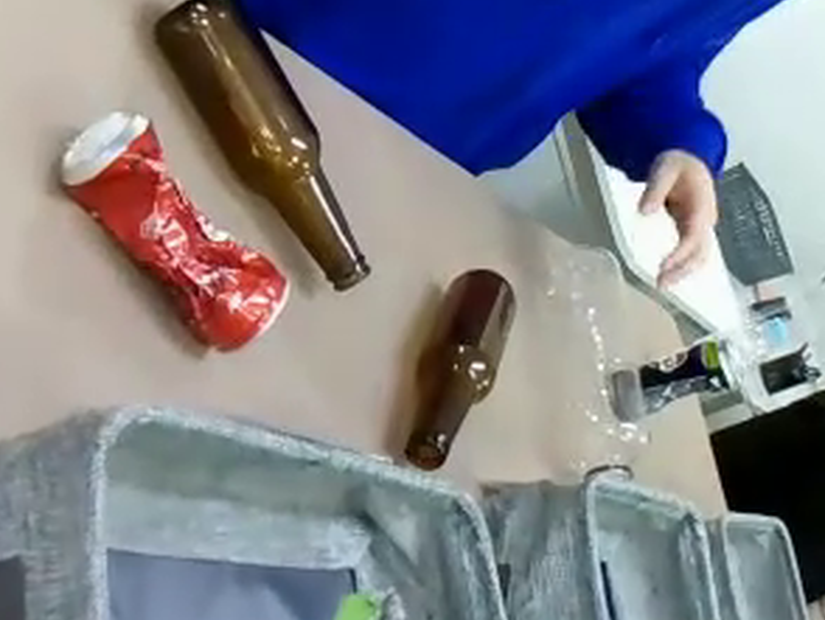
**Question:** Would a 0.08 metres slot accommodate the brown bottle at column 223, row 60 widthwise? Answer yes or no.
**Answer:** yes

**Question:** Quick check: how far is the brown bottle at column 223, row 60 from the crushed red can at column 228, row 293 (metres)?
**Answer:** 0.147 metres

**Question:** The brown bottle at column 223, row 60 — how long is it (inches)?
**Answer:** 7.6 inches

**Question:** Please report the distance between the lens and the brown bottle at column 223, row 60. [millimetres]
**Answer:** 539 millimetres

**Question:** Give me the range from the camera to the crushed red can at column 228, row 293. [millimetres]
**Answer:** 479 millimetres

